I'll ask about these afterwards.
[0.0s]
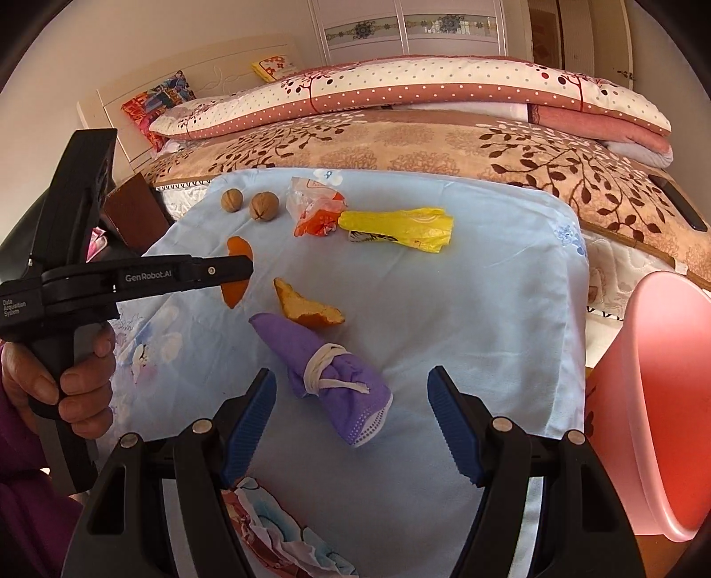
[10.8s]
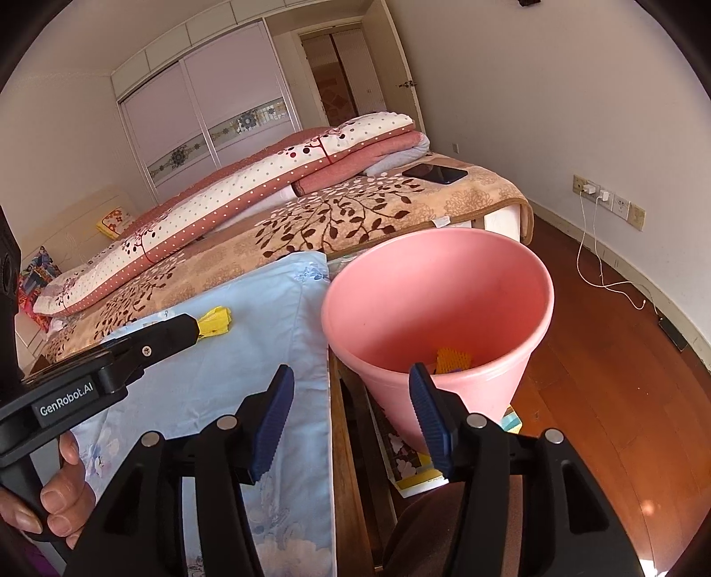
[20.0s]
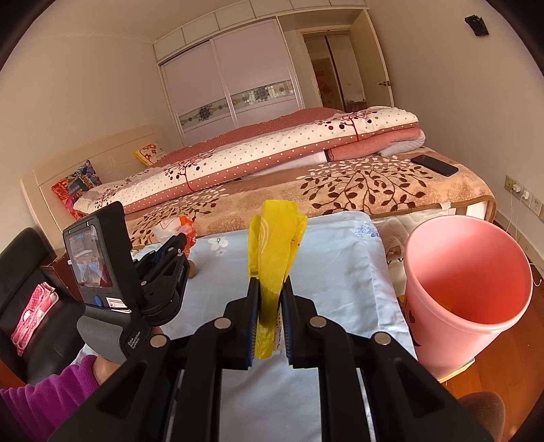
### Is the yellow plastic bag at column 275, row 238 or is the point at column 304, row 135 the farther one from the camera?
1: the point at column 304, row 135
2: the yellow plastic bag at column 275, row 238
1

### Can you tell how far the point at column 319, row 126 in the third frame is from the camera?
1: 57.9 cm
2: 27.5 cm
1

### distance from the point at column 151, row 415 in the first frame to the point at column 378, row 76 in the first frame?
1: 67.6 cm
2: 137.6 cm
1

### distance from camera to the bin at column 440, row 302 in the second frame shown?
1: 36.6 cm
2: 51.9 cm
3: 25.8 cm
1

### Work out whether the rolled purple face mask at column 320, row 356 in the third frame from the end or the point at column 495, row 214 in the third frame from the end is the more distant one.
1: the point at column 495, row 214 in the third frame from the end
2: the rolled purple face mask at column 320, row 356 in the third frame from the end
1

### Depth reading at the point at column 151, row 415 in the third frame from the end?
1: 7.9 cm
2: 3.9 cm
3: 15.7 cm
3

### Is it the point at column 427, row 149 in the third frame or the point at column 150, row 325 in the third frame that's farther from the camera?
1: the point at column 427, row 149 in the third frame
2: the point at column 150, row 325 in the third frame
1

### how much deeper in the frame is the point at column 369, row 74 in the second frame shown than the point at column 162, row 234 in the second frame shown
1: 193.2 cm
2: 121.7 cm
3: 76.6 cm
1

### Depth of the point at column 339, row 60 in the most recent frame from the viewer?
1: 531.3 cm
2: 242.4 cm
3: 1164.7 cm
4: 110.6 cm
2

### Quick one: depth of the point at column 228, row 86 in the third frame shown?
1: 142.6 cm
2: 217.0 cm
2

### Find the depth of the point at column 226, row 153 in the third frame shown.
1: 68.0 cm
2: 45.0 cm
1

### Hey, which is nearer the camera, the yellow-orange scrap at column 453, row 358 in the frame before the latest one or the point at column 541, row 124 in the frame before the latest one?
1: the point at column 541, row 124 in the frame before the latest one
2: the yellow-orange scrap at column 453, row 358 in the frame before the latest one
2

